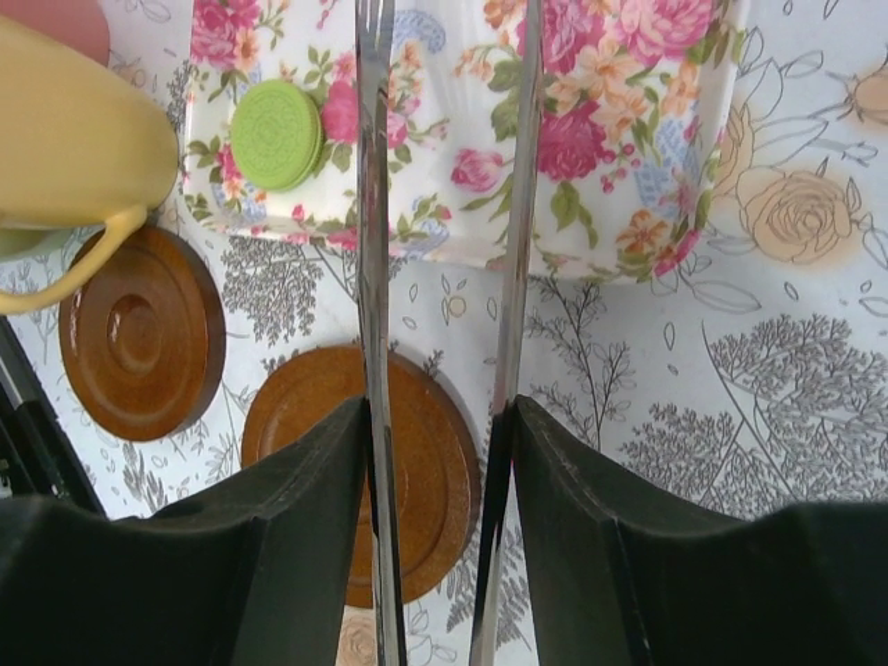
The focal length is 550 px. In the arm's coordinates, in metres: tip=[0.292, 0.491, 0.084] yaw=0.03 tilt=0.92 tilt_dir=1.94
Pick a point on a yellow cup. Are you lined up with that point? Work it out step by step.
Yellow cup: at (88, 146)
Going straight down, the gripper lands at: (500, 388)
Offset right in the picture ≈ -0.158 m
Offset up in the picture ≈ 0.095 m
Picture right, in the arm's axes = (cos(yaw), sin(yaw)) = (cos(0.03), sin(0.03)) = (1.000, 0.030)
Picture up, in the arm's axes = (-sin(yaw), cos(yaw)) = (-0.030, 1.000)
Move = offset right × picture right + offset up × picture up = -0.158 × (1.000, 0.030) + 0.095 × (-0.030, 1.000) = (-0.161, 0.090) m
Target = tip + move = (0.292, 0.491) + (-0.161, 0.090) = (0.131, 0.581) m
Distance to move = √((-0.161)² + 0.090²) = 0.184 m
Lined up (within 0.02 m)? 0.184 ≥ 0.02, so no
